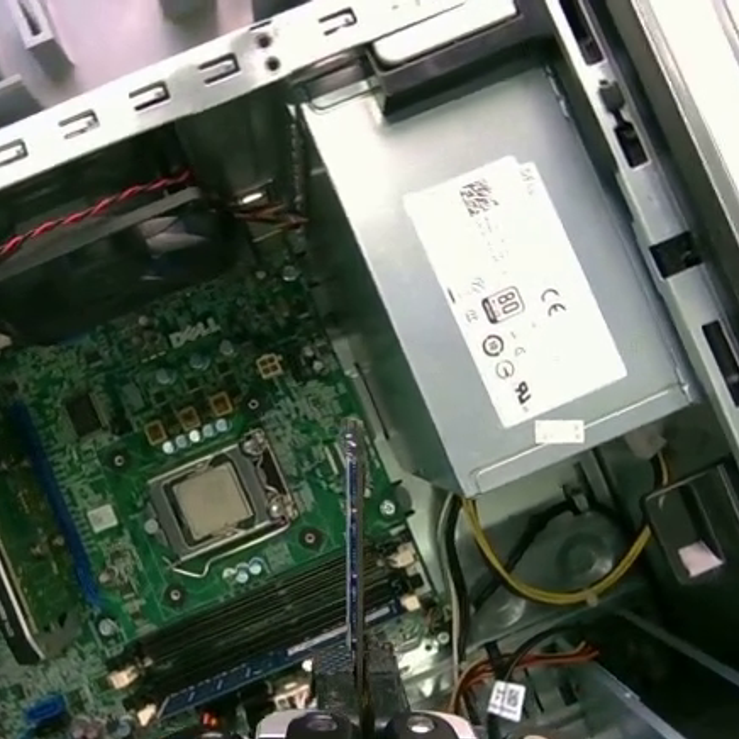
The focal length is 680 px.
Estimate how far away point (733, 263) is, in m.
0.193
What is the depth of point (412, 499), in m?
0.358
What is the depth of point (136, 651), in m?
0.337
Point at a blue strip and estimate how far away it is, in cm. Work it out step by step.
Location: (22, 419)
Endpoints: (16, 402), (98, 606)
Apparent span = sqrt((98 - 16)^2 + (606 - 402)^2) = 220 px
Physical span ≈ 11.3 cm
Distance from the camera = focal length * physical span / apparent span = 680 * 11.3 / 220 = 34.9 cm
